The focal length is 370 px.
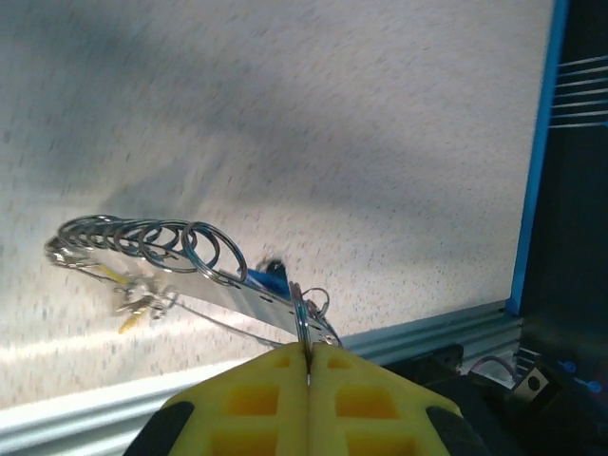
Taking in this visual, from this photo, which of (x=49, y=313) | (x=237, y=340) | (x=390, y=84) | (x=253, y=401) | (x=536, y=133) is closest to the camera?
(x=253, y=401)

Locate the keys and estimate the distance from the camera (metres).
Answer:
(133, 306), 0.298 metres

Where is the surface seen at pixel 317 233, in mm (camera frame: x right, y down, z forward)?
(15, 6, 396)

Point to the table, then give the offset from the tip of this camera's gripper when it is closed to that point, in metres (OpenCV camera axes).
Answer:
(380, 142), offset (0.088, -0.132, 0.337)

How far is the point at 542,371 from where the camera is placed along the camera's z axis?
0.163 m

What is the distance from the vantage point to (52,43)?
24.5cm

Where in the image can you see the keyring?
(223, 285)

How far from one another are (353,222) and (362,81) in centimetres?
15.6

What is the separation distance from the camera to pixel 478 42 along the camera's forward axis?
0.510m

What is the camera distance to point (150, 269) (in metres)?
0.290

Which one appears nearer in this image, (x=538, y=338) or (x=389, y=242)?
(x=389, y=242)

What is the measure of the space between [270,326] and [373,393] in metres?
0.315

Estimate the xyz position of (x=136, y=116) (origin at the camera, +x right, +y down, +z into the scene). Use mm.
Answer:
(-128, -85, 280)

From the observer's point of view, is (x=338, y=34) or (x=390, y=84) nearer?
(x=338, y=34)

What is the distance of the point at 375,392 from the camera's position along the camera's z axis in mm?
71

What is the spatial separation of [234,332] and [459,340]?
0.407m

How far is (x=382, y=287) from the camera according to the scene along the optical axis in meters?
0.466

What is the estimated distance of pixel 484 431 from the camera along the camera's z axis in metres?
0.138

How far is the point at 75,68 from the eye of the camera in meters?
0.254

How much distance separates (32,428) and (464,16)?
0.633m
